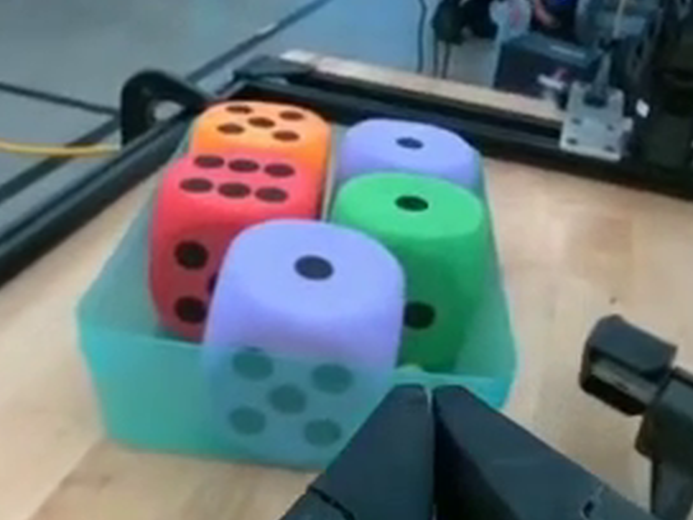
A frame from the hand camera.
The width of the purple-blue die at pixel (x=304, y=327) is 7.6 centimeters.
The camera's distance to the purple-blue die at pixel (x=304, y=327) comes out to 32.0 centimeters.
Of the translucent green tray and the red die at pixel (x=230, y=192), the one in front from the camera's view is the translucent green tray.
